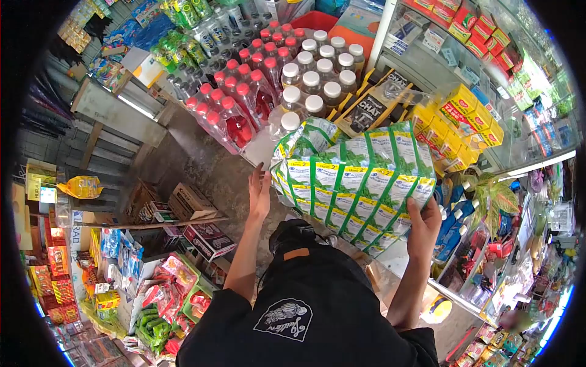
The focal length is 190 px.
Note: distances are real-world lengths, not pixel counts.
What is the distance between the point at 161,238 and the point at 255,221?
125.0 cm

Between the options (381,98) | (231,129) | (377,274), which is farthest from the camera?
(377,274)

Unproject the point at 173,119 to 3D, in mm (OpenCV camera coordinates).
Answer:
(-1550, -824, 1773)

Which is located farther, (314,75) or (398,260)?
(398,260)

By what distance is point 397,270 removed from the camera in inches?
20.76

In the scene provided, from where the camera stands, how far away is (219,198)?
1605 millimetres

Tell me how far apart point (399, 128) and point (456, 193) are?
0.289 meters

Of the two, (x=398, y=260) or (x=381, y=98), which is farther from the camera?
(x=398, y=260)

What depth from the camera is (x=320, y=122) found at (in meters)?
0.372

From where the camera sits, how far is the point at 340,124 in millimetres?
381

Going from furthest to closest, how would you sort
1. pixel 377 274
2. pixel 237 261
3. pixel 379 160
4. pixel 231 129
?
pixel 377 274 > pixel 231 129 > pixel 237 261 > pixel 379 160

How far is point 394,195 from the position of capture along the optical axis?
0.321m

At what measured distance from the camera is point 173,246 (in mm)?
1089

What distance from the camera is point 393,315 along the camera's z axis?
1.114ft

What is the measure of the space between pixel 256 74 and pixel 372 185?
1.260 ft

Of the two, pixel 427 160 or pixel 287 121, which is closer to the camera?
pixel 427 160

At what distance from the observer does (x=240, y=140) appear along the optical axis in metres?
0.552

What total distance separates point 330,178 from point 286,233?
43.6cm

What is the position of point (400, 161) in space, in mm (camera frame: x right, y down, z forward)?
(166, -44, 283)

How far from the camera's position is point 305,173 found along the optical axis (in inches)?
12.96

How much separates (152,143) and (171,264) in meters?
1.553

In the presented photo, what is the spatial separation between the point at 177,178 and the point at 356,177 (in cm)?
188.3

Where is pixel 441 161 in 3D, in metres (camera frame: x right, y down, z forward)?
(0.386, -0.072, 0.411)
